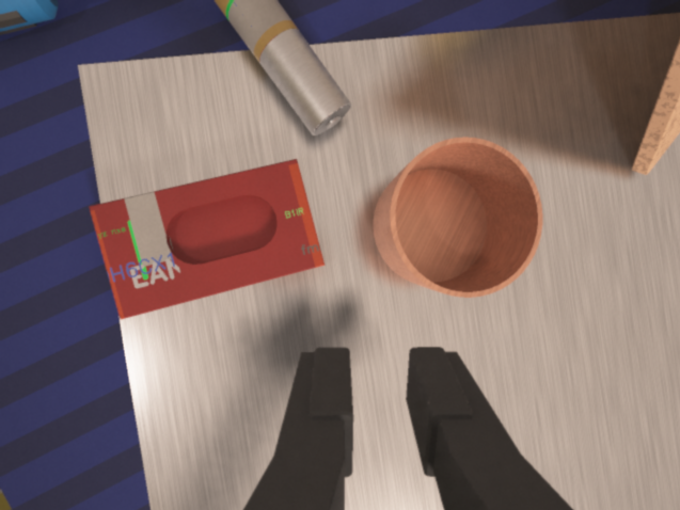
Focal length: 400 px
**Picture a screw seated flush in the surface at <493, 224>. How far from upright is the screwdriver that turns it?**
approx. 86 degrees

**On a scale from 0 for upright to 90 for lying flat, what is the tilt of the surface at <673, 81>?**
approx. 0 degrees

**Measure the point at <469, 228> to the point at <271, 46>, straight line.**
approx. 101 millimetres

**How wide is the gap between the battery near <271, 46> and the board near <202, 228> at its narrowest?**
approx. 11 millimetres

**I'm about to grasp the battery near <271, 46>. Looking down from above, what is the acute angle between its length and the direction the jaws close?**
approx. 53 degrees

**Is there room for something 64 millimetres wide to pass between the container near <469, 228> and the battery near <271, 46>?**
no

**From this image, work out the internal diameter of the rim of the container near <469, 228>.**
approx. 49 millimetres

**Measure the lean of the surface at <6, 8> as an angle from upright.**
approx. 34 degrees

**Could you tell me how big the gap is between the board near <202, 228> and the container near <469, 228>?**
approx. 22 millimetres

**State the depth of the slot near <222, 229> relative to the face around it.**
approx. 4 millimetres

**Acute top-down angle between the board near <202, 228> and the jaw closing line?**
approx. 15 degrees

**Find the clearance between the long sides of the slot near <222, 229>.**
approx. 20 millimetres

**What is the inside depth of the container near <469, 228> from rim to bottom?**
approx. 31 millimetres

